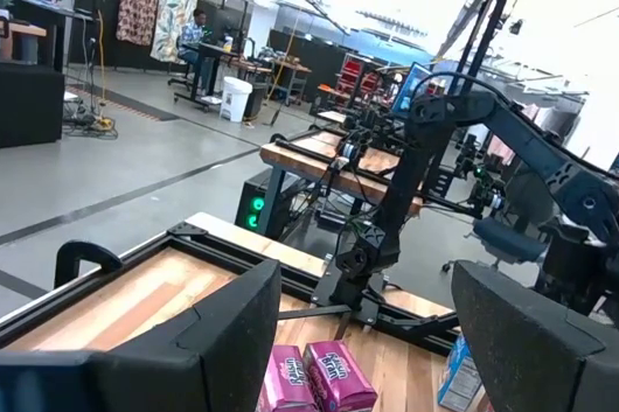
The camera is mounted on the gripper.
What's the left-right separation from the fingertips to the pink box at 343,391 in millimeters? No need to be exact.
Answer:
5 to the left
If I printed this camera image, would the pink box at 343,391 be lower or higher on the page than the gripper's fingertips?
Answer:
lower
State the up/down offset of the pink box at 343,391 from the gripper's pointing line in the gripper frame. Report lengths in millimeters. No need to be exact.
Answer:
201 down
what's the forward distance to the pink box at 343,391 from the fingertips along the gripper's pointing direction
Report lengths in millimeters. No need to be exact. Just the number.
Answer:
157
